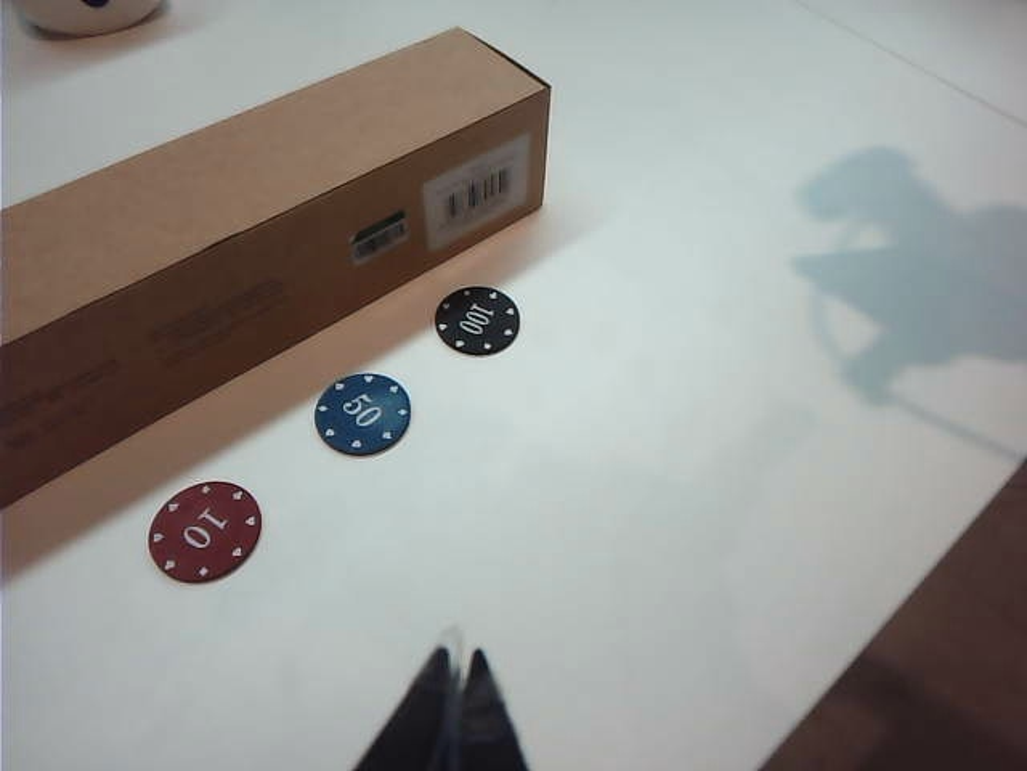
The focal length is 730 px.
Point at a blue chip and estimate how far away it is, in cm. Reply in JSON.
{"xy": [365, 412], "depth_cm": 29.9}
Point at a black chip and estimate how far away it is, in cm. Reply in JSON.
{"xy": [480, 318], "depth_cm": 33.2}
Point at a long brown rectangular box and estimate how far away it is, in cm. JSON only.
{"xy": [243, 225], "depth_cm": 26.5}
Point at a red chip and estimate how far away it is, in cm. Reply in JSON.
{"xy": [204, 532], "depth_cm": 26.6}
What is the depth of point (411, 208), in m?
0.31
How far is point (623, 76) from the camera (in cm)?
44.8
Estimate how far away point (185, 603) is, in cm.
25.3
